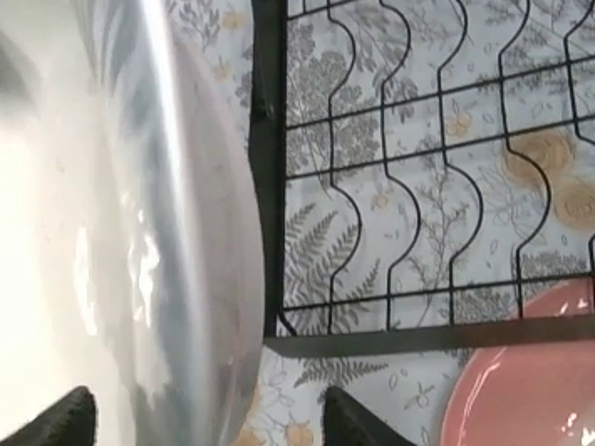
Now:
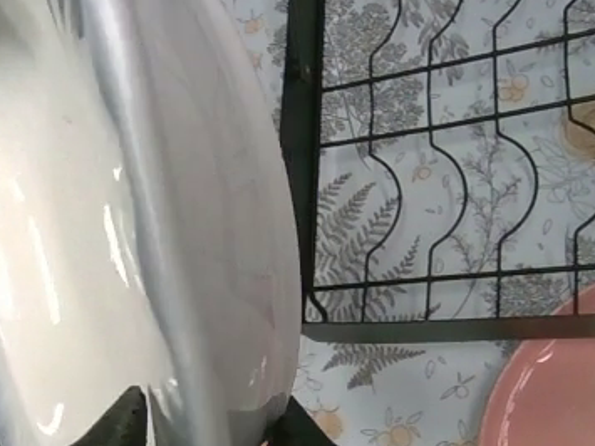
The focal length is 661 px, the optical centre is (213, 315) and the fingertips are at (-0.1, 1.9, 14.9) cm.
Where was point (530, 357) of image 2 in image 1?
[483, 366]
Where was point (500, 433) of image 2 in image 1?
[458, 438]
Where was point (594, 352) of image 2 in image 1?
[538, 358]
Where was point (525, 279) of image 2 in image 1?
[476, 294]
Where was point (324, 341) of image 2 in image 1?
[294, 357]
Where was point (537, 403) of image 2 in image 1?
[490, 408]
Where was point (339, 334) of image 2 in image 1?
[308, 348]
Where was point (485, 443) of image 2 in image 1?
out of view
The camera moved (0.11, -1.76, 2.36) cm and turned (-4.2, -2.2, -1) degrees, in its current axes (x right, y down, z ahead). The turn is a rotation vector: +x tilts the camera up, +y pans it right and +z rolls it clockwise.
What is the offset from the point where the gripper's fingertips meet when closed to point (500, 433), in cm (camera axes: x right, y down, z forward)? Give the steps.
Match in image 1: (458, 438)
Lens distortion: small
Corrected for the turn = (458, 438) rotated by (4.2, 2.2, 1) degrees = (483, 394)
Disparity in y = 394 - 433 = -39 px
Pixels from centre = 394 - 315 = 79 px
Depth = (focal length × move down - pixels from centre × move ahead) / disparity = (661 × (-1.76) - 79 × 2.36) / (-39) = (-1163.36 - 186.44) / (-39) = -1349.8 / (-39) = 34.6 cm
Right of the camera = (x - centre x) × depth / focal length = (500 - 213) × 34.6 / 661 = 15.0 cm
Down from the camera = (y - centre y) × depth / focal length = (433 - 315) × 34.6 / 661 = 6.2 cm
From the fingertips = (right, down, depth) - fingertips = (15.0, 6.2, 34.6) - (-0.1, 1.9, 14.9) = (15.1, 4.3, 19.7) cm
Between the fingers? no
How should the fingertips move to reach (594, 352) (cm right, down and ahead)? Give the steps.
Match in image 1: (538, 358)
Lens distortion: small
Corrected for the turn = (538, 358) rotated by (4.2, 2.2, 1) degrees = (569, 316)
Disparity in y = 316 - 352 = -36 px
Pixels from centre = 316 - 315 = 1 px
Depth = (focal length × move down - pixels from centre × move ahead) / disparity = (661 × (-1.76) - 1 × 2.36) / (-36) = (-1163.36 - 2.36) / (-36) = -1165.72 / (-36) = 32.4 cm
Right of the camera ≈ 18.9 cm
Down from the camera ≈ 1.8 cm
From the fingertips = (right, down, depth) - fingertips = (18.9, 1.8, 32.4) - (-0.1, 1.9, 14.9) = (19.0, -0.1, 17.5) cm
Between the fingers? no
